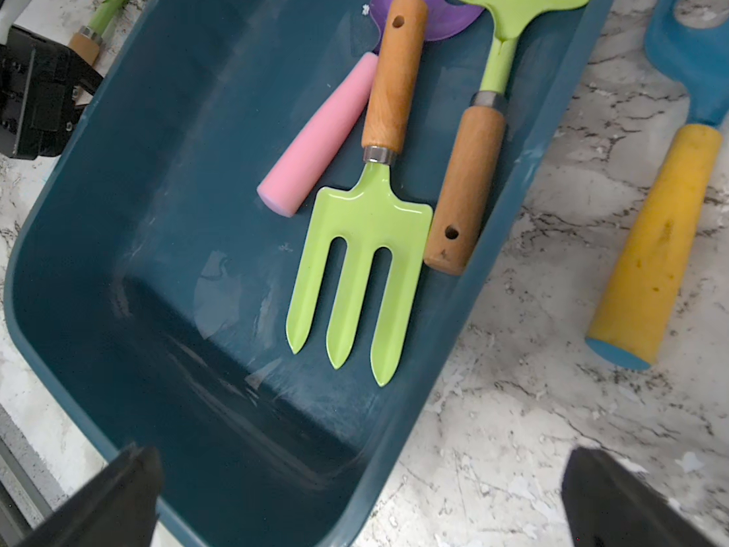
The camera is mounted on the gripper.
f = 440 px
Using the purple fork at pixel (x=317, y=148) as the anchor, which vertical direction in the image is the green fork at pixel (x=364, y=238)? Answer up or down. down
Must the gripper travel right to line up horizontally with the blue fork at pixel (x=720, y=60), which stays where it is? yes
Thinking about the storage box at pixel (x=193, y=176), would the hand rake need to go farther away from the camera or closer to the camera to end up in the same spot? farther
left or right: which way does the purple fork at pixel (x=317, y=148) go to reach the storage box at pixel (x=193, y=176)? left
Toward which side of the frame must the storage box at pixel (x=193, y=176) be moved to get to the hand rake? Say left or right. right
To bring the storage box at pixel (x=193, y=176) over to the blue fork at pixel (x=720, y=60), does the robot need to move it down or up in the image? up
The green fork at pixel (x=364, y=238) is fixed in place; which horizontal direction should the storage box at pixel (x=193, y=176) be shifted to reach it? right
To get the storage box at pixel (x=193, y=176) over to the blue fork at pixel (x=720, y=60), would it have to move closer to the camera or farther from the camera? closer
